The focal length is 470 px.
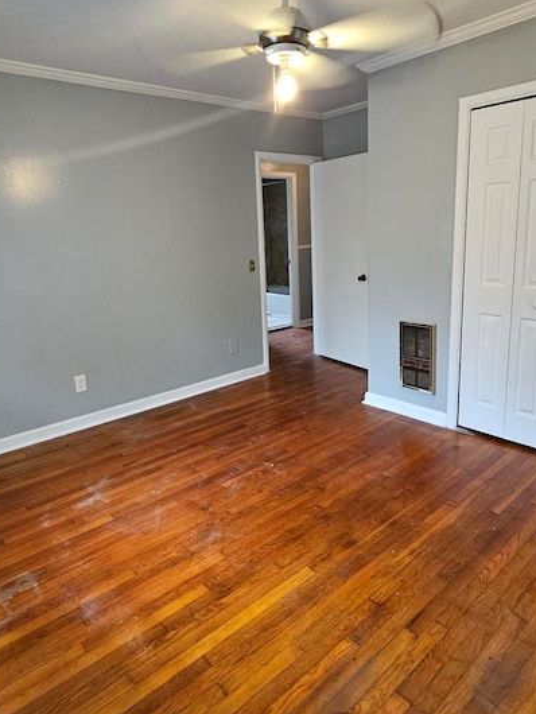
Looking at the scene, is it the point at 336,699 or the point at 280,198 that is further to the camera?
the point at 280,198

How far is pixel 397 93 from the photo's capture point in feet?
9.82

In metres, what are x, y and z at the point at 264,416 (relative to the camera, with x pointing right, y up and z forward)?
(-0.03, -0.44, 3.55)

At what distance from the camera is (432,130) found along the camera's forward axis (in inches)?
113

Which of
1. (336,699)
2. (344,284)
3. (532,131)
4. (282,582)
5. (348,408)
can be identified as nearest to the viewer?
(336,699)

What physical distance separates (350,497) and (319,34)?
2132mm

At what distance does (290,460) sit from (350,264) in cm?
216

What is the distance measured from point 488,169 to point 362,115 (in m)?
2.05

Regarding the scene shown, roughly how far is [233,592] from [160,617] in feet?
0.93

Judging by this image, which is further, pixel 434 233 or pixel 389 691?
pixel 434 233

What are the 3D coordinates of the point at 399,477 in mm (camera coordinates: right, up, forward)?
(723, -654, 2647)

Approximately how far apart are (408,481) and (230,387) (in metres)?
2.01

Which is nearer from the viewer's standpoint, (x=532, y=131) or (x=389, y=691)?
(x=389, y=691)

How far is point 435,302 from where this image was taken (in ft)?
10.3

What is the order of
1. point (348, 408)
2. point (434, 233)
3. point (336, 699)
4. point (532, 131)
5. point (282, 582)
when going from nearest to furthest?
1. point (336, 699)
2. point (282, 582)
3. point (532, 131)
4. point (434, 233)
5. point (348, 408)

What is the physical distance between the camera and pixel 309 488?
2.58m

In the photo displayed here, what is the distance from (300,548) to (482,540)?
2.61 ft

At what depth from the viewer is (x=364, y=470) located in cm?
273

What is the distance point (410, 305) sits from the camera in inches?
129

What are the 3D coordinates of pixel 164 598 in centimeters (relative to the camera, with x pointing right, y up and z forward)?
(-40, -93, 188)

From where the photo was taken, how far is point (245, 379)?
14.5 ft

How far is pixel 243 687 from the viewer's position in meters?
1.51

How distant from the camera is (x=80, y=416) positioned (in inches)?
136
